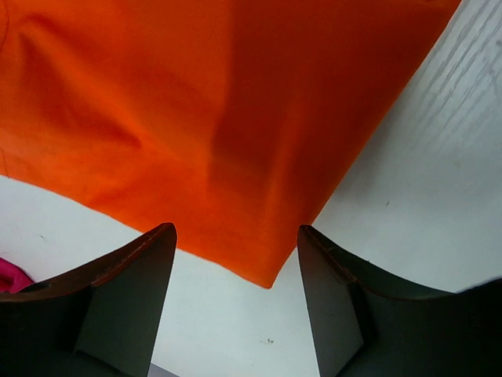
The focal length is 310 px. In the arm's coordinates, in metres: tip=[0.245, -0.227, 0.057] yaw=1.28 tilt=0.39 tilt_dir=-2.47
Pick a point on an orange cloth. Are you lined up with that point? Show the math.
Orange cloth: at (216, 118)
Going straight down, the gripper lands at: (248, 204)
Gap right in the picture ≈ -0.014 m
Gap up in the picture ≈ 0.048 m
Picture right, in the arm's axes = (cos(yaw), sin(yaw)) = (cos(1.28), sin(1.28)) = (0.287, 0.958)
Picture up, in the arm's axes = (-sin(yaw), cos(yaw)) = (-0.958, 0.287)
Move = gap right × picture right + gap up × picture up = -0.014 × (0.287, 0.958) + 0.048 × (-0.958, 0.287) = (-0.050, 0.000) m
New position = tip + move = (0.245, -0.227) + (-0.050, 0.000) = (0.195, -0.227) m
Length of the move = √((-0.050)² + 0.000²) = 0.050 m
Lined up (within 0.02 m)? 0.050 ≥ 0.02, so no
